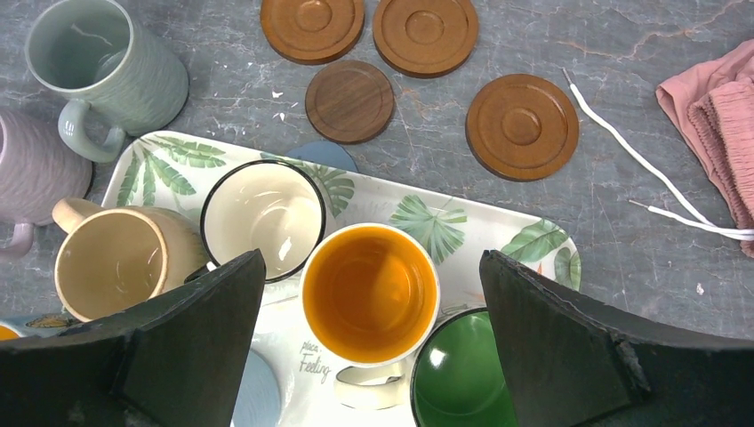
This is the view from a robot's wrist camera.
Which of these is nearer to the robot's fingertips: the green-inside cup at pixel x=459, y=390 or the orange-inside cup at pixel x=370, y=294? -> The orange-inside cup
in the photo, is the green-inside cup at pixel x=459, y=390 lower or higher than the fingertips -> Lower
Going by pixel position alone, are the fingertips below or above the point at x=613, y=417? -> Above
